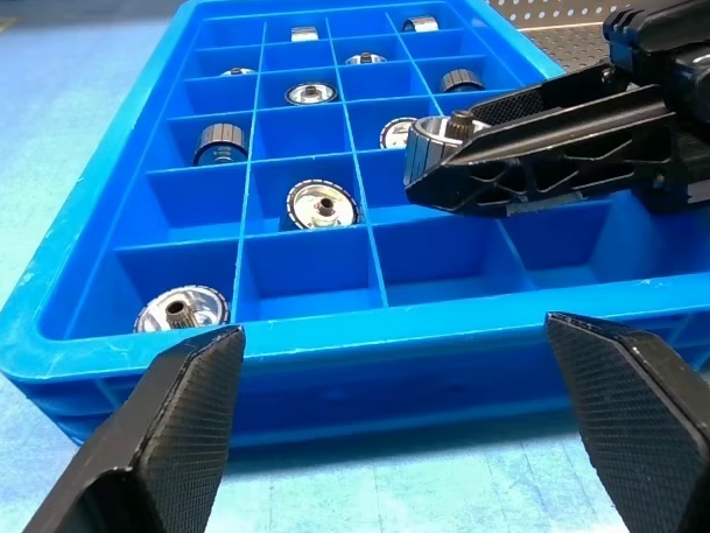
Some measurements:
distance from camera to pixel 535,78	24.5 cm
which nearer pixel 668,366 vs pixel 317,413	Pixel 668,366
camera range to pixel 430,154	15.1 cm
